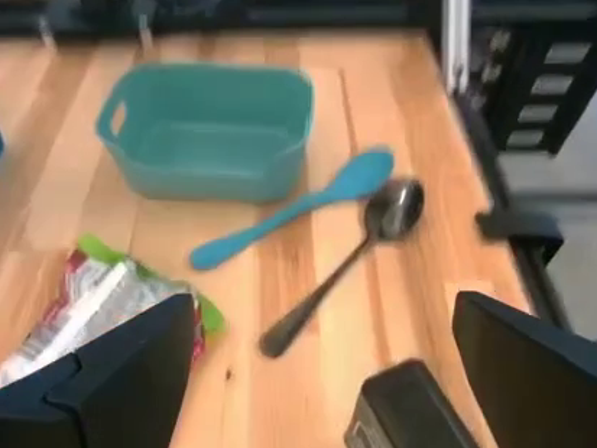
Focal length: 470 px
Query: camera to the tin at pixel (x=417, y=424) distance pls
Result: 0.182 meters
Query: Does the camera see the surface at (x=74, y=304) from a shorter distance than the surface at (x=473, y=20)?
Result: yes
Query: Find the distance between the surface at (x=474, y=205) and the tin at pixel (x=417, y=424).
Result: 0.226 meters
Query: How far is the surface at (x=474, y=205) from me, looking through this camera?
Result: 0.368 meters
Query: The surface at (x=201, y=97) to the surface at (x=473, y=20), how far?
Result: 0.325 meters
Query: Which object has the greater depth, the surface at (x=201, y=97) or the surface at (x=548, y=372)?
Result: the surface at (x=201, y=97)
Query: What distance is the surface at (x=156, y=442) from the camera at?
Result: 0.082 meters
